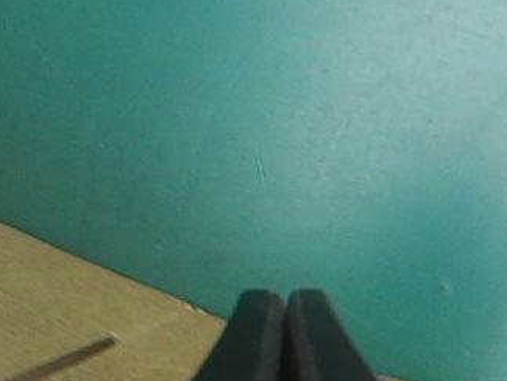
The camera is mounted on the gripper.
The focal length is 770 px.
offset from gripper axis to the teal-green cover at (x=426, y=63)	Right by 52 millimeters, up by 4 millimeters
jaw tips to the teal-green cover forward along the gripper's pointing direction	161 millimeters
